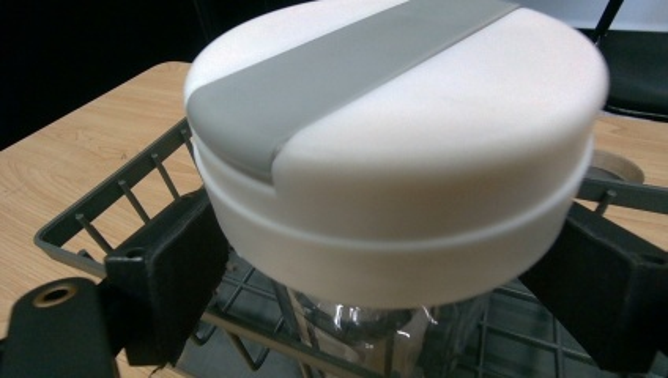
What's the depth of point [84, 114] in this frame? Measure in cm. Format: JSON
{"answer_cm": 40.4}
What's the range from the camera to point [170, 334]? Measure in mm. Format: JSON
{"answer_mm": 65}
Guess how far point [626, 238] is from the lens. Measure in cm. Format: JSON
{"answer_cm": 6.4}
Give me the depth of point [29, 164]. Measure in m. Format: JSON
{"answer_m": 0.335}
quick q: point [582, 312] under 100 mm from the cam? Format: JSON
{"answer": true}
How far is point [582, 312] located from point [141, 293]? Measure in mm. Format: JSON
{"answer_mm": 85}
